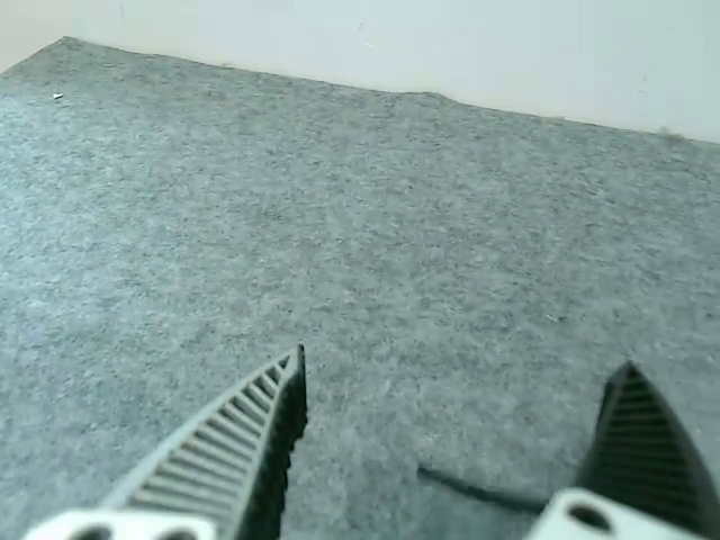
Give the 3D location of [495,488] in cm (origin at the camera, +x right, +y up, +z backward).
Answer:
(5.5, -8.6, -20.1)

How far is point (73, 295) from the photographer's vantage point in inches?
10.53

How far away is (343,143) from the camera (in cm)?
38.2

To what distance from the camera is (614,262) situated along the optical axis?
296 mm

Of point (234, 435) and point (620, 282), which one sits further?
point (620, 282)

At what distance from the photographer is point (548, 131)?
402 millimetres

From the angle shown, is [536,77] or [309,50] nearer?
[536,77]

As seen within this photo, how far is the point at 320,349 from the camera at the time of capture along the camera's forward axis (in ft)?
0.808

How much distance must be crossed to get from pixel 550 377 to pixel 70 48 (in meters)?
0.512

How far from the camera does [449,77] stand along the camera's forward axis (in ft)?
1.395

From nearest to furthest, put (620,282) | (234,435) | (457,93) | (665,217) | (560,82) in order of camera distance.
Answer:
1. (234,435)
2. (620,282)
3. (665,217)
4. (560,82)
5. (457,93)

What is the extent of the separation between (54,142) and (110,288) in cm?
16.8

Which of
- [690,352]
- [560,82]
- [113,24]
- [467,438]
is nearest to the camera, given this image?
[467,438]

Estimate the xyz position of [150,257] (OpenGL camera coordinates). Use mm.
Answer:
(-118, 8, -290)

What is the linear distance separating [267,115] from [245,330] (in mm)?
221

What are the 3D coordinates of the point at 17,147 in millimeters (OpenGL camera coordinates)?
(-244, 88, -365)

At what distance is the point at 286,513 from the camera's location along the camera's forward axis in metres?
0.193

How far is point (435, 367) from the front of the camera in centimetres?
24.1

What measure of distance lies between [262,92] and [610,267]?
308 mm

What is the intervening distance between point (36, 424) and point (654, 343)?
11.36 inches

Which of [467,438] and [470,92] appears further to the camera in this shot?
[470,92]

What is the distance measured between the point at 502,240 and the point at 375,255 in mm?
79

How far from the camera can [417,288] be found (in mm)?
278
